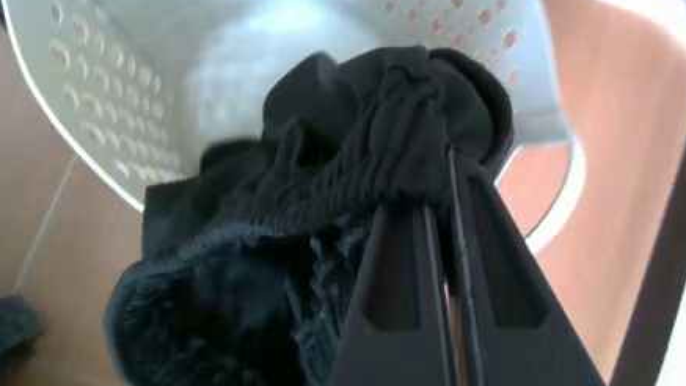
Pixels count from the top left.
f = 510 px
Pixel (57, 184) and pixel (41, 0): distance, in mm? Leave out the unit.
330

Pixel (72, 19) and pixel (239, 18): distance, in mm? Leave out the unit.
254

Pixel (198, 142) and pixel (605, 261): distance, in mm? Leave out the unit.
581

Of pixel (239, 18) and pixel (76, 105), which one is farther from the camera?
pixel (239, 18)

How far is pixel (57, 184) from where the picture was taken, in mm? Leave out the unit.
660

